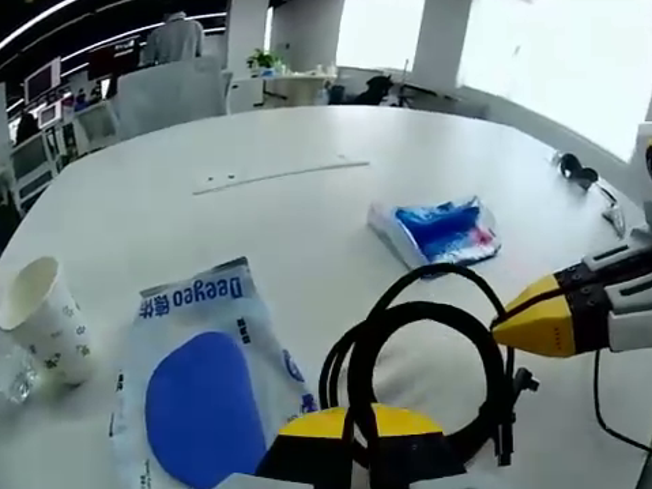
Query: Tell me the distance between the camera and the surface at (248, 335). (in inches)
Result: ~7.3 inches.
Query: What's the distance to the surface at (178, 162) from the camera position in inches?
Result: ~19.1 inches.
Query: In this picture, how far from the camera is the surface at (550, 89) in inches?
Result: ~59.4 inches.
